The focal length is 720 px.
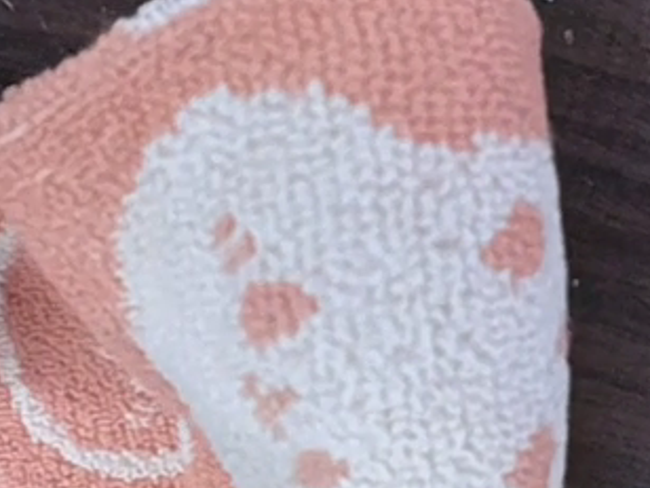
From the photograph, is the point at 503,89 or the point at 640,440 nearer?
the point at 503,89

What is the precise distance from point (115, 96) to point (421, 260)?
3.3 cm

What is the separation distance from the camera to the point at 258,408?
0.06 metres

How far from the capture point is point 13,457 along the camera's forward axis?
109 mm

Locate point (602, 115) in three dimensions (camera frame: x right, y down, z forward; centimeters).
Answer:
(4.6, -2.2, 11.3)

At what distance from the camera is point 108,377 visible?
107 millimetres

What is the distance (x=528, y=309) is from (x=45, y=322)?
0.256 feet

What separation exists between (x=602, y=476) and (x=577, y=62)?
0.240 ft

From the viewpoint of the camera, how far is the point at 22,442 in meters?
0.11

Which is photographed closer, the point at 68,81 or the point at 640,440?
the point at 68,81

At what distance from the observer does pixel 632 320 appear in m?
0.11

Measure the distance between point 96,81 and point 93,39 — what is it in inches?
2.45

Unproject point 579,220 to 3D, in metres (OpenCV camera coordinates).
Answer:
(0.042, -0.004, 0.114)

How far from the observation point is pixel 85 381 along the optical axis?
0.353 ft

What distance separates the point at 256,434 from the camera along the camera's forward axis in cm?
6.1

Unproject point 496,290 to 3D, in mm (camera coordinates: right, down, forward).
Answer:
(14, 4, 56)

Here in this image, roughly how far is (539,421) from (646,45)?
0.08 m

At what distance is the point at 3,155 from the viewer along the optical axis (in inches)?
2.86

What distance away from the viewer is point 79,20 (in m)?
0.12

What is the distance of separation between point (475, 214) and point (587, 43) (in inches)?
2.86

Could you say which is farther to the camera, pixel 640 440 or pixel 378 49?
pixel 640 440
